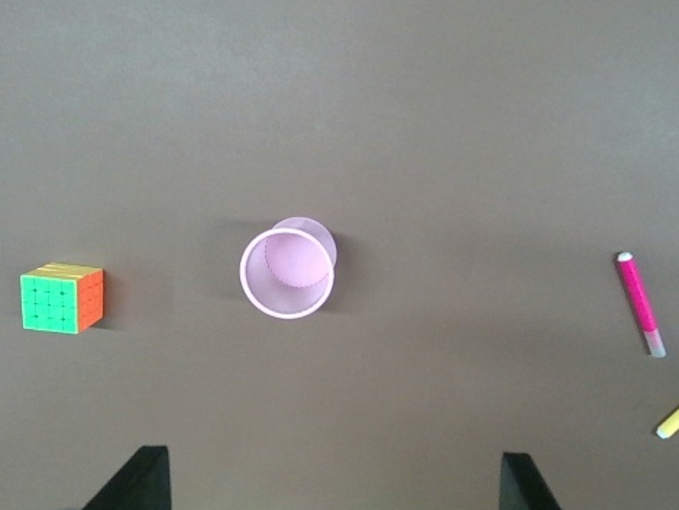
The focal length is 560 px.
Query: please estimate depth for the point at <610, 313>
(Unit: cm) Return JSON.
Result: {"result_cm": 62.5}
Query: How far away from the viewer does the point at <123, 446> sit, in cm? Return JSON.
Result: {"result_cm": 71.1}
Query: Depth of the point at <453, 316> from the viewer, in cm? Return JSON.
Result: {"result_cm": 64.1}
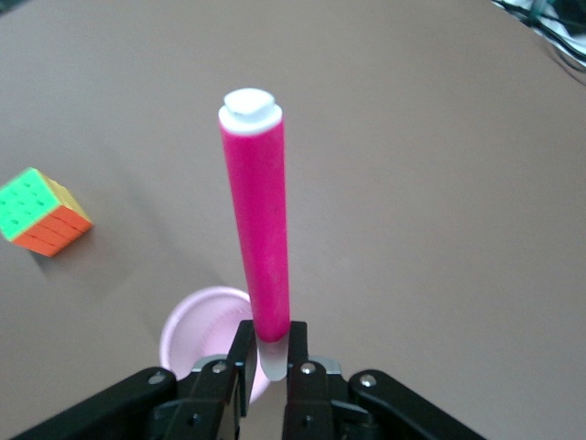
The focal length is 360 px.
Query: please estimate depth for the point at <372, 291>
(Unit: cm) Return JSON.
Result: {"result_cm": 37.7}
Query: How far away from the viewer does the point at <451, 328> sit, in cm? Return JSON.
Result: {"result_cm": 36.0}
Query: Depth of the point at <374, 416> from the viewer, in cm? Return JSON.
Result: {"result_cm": 10.2}
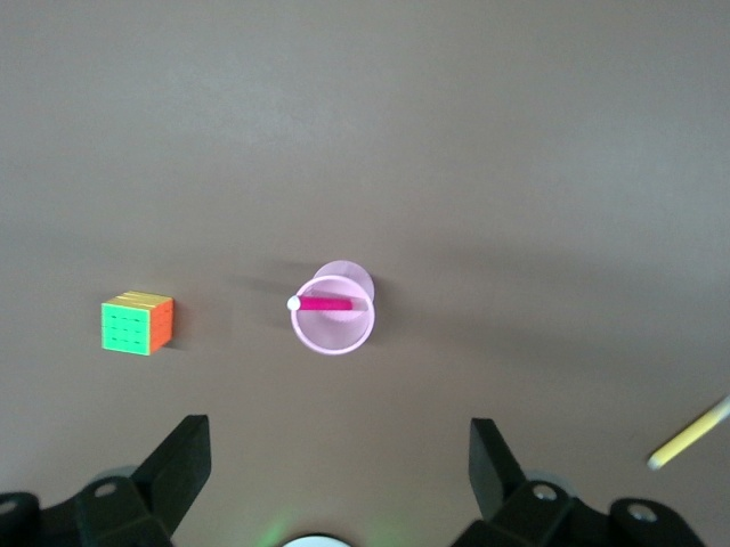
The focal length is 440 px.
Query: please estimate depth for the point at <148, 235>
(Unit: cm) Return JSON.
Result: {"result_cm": 57.7}
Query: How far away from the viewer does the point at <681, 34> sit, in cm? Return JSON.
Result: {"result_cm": 48.1}
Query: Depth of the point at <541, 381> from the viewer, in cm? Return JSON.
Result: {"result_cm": 58.6}
